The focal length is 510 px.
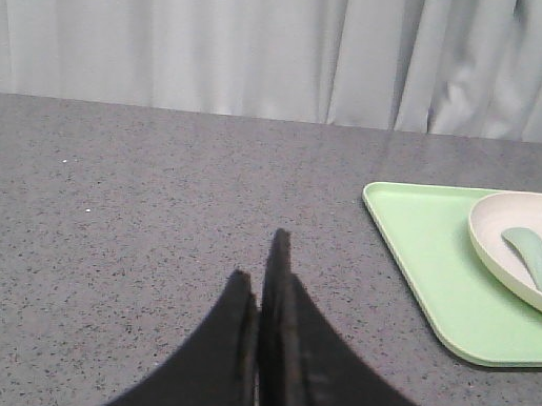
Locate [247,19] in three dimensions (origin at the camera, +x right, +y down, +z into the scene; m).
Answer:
(-0.031, -0.247, 0.691)

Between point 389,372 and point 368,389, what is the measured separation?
0.322 metres

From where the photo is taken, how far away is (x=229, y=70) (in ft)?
2.382

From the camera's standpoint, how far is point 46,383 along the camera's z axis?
1.070ft

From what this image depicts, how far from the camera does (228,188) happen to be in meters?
0.568

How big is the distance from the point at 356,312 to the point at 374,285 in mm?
43

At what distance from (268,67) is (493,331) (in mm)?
462

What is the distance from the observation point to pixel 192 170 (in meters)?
0.591

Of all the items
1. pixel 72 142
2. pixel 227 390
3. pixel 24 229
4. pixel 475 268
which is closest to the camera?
pixel 227 390

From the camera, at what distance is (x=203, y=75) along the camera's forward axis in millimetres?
725

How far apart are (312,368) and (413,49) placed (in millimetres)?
733

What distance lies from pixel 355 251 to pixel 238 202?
0.441 ft

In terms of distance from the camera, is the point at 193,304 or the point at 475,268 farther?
the point at 475,268

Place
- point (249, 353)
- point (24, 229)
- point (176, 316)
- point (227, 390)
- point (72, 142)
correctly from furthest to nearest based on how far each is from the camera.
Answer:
point (72, 142) → point (24, 229) → point (176, 316) → point (249, 353) → point (227, 390)

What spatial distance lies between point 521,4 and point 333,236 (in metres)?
0.489

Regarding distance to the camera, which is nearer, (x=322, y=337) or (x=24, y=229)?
(x=322, y=337)

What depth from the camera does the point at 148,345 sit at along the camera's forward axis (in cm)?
36.4

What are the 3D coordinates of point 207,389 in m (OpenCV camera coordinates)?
(-0.009, 0.025, 0.071)

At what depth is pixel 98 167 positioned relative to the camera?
0.566 meters

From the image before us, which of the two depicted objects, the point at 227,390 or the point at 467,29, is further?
the point at 467,29

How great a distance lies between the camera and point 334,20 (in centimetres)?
70.5

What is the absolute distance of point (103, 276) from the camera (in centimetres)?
41.8

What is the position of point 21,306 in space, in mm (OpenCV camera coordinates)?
(-180, 75, 377)
